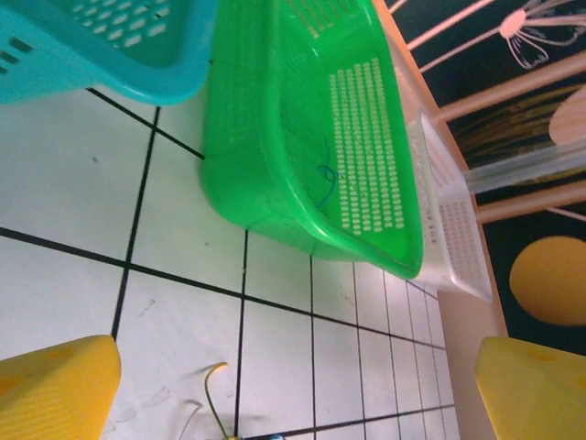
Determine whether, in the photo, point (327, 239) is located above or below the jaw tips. above
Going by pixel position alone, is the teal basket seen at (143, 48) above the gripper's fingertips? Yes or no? yes
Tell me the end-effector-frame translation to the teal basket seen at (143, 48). 0.064 m to the left, 0.071 m up, 0.097 m forward
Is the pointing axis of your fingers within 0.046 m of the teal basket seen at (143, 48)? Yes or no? no
